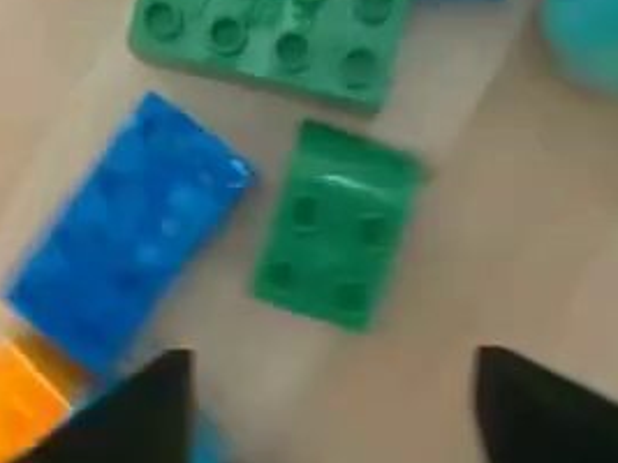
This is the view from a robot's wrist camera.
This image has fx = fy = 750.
To group a napkin with the blue brick near <128, 234>, which side of the photo, right or left, should it be placed on?

left

Horizontally in the camera view, the space between the longer green brick near <271, 21> and the blue brick near <128, 234> lies on which side of the blue brick near <128, 234>, right or left?

right

